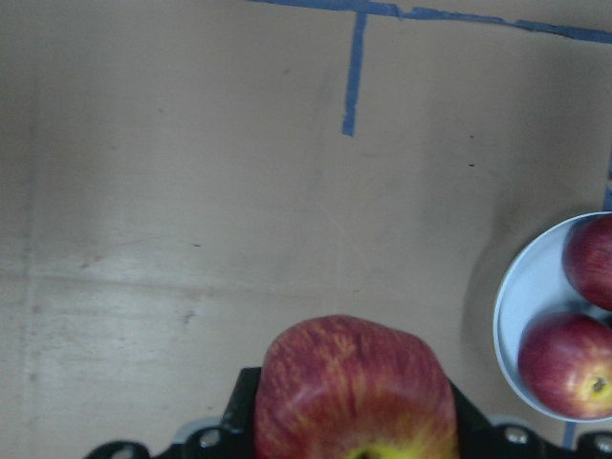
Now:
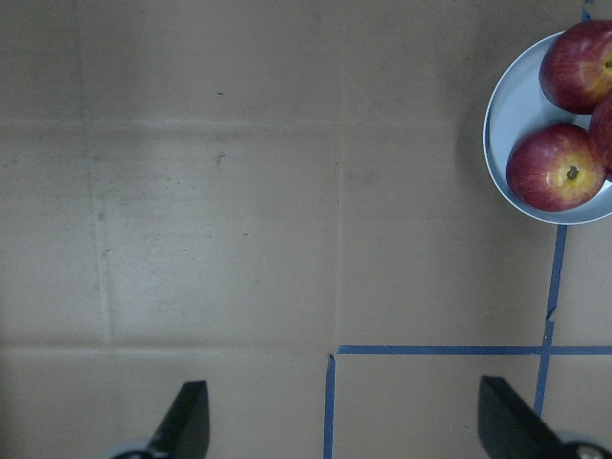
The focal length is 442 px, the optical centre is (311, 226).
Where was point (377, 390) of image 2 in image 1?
out of view
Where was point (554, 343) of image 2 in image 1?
out of view
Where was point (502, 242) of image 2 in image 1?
hidden
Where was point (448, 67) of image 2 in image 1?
[459, 236]
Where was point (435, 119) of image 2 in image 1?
[441, 291]
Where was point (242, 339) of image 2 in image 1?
out of view
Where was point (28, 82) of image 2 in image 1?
out of view
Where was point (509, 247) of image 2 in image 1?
hidden
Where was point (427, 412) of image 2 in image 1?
out of view
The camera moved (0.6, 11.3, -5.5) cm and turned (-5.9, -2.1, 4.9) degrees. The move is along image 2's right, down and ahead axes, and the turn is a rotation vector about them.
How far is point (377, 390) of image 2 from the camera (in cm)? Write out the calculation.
Match in image 1: out of view, so can't triangulate
Depth by eye ≈ 49.5 cm
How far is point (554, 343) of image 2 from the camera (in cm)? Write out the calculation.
Match in image 1: out of view, so can't triangulate
Depth by eye ≈ 48.6 cm
